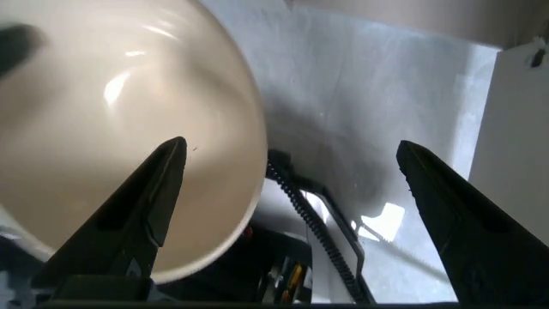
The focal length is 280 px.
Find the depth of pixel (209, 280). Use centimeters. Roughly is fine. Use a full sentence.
Pixel (209, 280) lies at roughly 49 cm from the camera.
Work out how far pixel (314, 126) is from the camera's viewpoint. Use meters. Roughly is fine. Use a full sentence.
The camera is separated from pixel (314, 126) by 0.70 m.
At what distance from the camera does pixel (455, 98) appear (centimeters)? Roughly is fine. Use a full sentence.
The distance between the lens and pixel (455, 98) is 61 cm.
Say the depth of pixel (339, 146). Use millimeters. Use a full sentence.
Seen from the camera, pixel (339, 146) lies at a depth of 700 mm.
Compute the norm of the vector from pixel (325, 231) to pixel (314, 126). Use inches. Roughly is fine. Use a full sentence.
The distance from pixel (325, 231) to pixel (314, 126) is 12 in.
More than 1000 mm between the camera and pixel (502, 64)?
No
